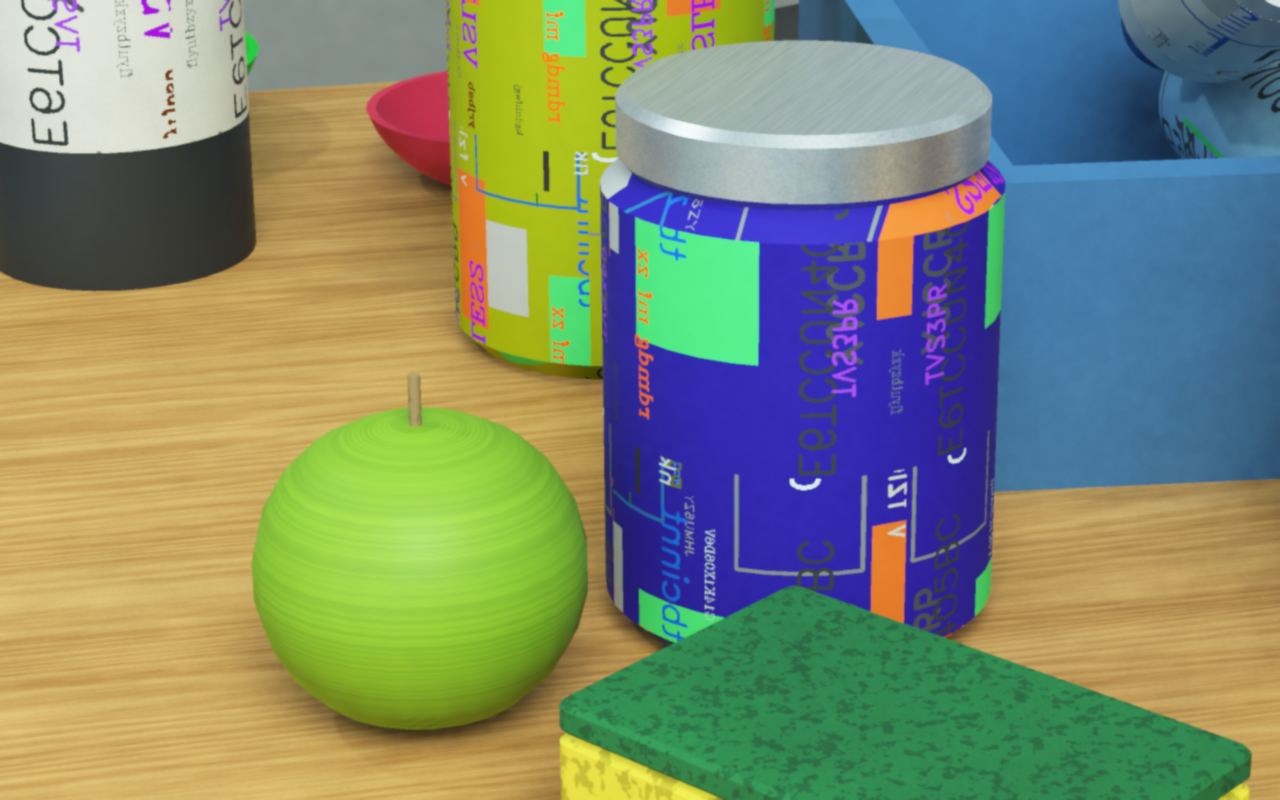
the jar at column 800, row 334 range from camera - 0.584 meters
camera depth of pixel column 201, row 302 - 0.835 meters
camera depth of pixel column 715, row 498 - 0.601 meters
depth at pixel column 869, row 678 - 0.545 meters
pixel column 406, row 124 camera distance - 0.949 meters
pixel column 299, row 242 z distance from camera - 0.883 meters
